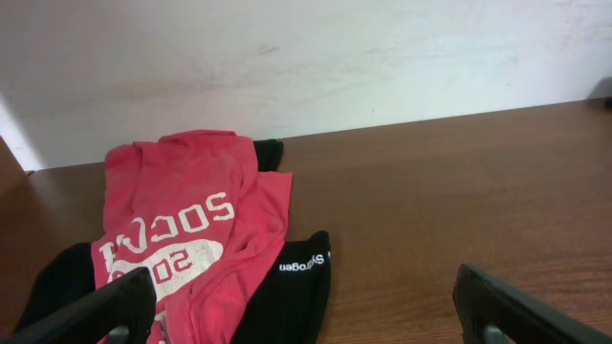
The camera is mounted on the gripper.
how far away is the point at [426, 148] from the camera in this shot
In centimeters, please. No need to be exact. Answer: The point at [426, 148] sits about 52 centimeters away.
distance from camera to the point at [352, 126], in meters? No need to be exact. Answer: The camera is 0.62 meters from the point at [352, 126].
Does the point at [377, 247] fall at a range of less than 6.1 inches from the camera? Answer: no
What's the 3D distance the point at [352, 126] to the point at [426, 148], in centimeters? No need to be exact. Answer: It's about 16 centimeters.
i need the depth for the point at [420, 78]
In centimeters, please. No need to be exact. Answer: That's 58 centimeters.
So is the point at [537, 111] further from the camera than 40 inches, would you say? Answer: no
